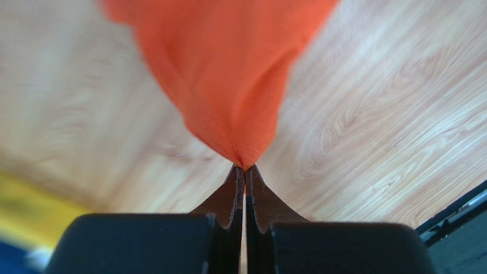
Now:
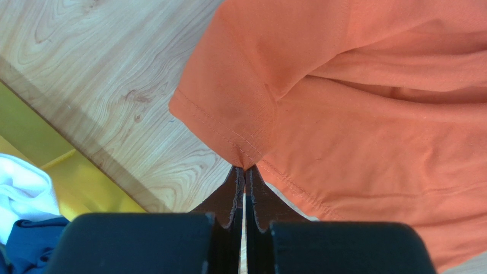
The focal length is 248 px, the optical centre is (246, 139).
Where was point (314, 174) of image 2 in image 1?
[177, 106]
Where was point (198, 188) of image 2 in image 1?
[80, 151]
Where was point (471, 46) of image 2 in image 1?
out of view
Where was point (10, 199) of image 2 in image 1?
out of view
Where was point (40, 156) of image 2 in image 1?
out of view
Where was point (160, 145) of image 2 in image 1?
[26, 115]
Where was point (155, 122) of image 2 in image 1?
[9, 92]
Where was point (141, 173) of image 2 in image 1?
[19, 151]
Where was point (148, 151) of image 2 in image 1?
[17, 125]
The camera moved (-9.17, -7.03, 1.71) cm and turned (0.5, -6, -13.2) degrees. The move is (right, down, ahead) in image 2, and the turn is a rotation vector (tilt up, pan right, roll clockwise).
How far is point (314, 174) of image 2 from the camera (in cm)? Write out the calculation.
In image 1: (177, 106)
Lens distortion: small
With the camera's turn undone = (177, 106) rotated by (-0.5, 6, 13.2) degrees = (213, 97)
Disparity in x = 213 - 314 = -101 px
Pixels from centre = 213 - 246 = -33 px
Depth = (focal length * move right - pixels from centre * move ahead) / disparity = (248 * (-9.17) - (-33) * 1.71) / (-101) = (-2274.16 - (-56.43)) / (-101) = -2217.73 / (-101) = 22.0 cm
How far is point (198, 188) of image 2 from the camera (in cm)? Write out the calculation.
In image 1: (80, 151)
Lens distortion: small
With the camera's turn undone = (80, 151) rotated by (-0.5, 6, 13.2) degrees = (116, 119)
Disparity in x = 116 - 198 = -82 px
Pixels from centre = 116 - 246 = -130 px
Depth = (focal length * move right - pixels from centre * move ahead) / disparity = (248 * (-9.17) - (-130) * 1.71) / (-82) = (-2274.16 - (-222.3)) / (-82) = -2051.86 / (-82) = 25.0 cm
